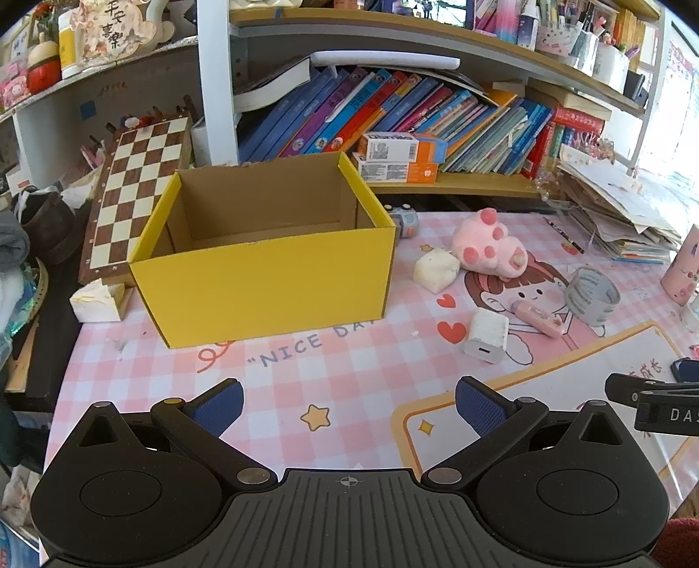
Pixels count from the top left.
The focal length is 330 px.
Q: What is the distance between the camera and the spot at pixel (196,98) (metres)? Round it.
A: 0.55
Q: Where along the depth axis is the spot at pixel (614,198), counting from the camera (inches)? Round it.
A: 16
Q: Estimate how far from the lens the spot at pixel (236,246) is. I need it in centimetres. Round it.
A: 25
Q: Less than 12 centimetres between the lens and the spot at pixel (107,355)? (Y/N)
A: N
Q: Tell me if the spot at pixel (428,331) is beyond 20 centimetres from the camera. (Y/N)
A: Y
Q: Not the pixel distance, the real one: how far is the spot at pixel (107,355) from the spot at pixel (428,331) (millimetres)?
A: 372
